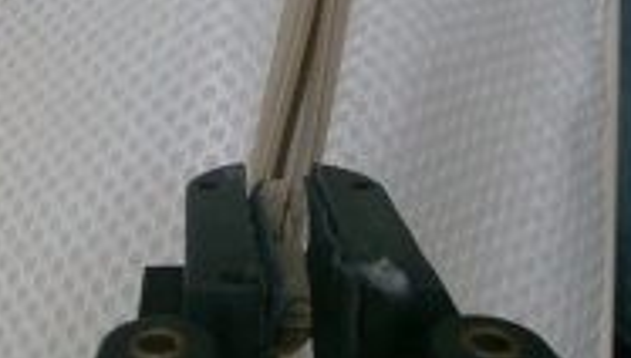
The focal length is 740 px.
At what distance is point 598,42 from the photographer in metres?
0.184

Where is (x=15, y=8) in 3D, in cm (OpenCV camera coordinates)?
(-7.2, -4.1, 16.7)

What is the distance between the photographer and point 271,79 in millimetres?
166

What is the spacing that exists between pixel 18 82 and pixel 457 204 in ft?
0.330

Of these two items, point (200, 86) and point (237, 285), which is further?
point (200, 86)

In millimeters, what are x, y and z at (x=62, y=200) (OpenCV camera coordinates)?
(-54, 5, 149)

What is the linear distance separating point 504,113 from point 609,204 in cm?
2.9

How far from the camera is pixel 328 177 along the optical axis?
105 mm

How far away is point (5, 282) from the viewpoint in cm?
14.1

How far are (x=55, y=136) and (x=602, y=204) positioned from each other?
0.391 feet

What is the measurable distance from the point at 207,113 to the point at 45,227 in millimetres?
43

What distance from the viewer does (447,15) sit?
0.179 meters

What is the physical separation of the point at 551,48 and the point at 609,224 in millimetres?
44

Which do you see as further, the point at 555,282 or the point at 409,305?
the point at 555,282

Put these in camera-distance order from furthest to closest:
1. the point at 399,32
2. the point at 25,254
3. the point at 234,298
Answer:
1. the point at 399,32
2. the point at 25,254
3. the point at 234,298

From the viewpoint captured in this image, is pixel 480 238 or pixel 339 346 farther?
pixel 480 238

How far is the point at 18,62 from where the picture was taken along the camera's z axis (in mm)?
161

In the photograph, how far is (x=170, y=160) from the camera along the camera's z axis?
156 mm

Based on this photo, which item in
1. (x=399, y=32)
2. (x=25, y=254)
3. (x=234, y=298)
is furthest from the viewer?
(x=399, y=32)

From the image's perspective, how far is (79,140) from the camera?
0.156 metres

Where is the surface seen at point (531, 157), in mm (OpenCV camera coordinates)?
(47, -5, 168)

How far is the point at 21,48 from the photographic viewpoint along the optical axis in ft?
0.534

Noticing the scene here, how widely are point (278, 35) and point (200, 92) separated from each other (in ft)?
0.078
